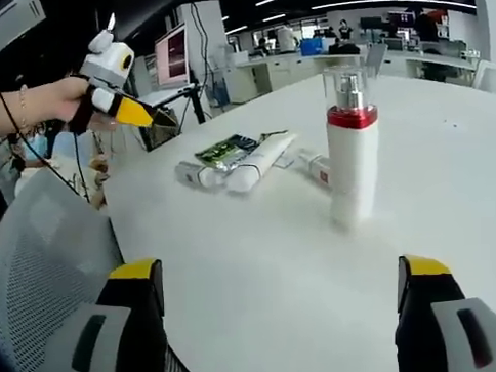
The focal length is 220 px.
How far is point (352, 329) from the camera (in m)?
0.130
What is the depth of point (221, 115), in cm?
74.0
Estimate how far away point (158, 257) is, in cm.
22.8
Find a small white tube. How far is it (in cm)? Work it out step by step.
Pixel: (258, 162)
Edges: (251, 152), (270, 168)
Size in the image = sqrt((270 - 251)**2 + (168 - 152)**2) = 25 px
True size ~ 4.1 cm
Depth = focal length * true size / size in the image = 220 * 4.1 / 25 = 36.1 cm
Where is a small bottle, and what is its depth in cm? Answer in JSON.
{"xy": [352, 116], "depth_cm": 16.2}
